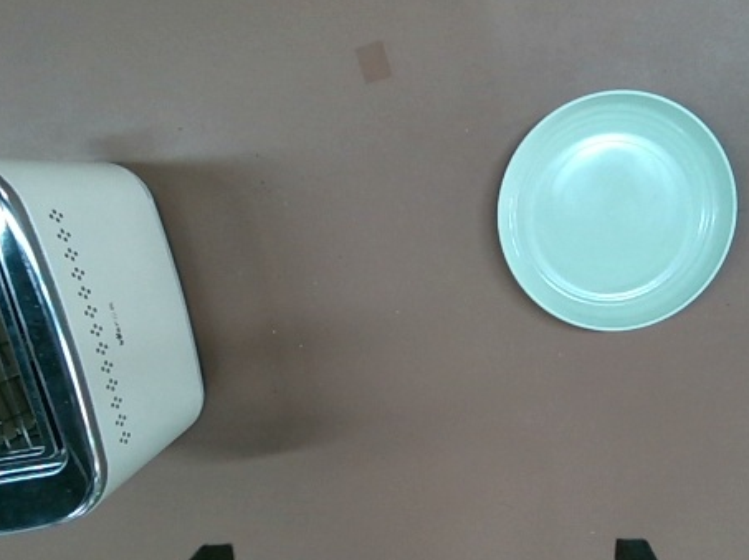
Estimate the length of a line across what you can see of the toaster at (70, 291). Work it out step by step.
Real size ≈ 25.1 cm
Opposite edges: (70, 164), (70, 519)
Apparent size = 519 - 164 = 355 px
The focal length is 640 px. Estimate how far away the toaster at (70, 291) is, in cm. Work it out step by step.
Depth = focal length × real size / apparent size = 640 × 25.1 / 355 = 45.3 cm
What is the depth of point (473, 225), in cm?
55.9
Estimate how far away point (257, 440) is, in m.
0.604
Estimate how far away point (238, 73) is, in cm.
53.6
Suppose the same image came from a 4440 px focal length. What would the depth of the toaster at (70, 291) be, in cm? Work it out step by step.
Depth = focal length × real size / apparent size = 4440 × 25.1 / 355 = 313.9 cm
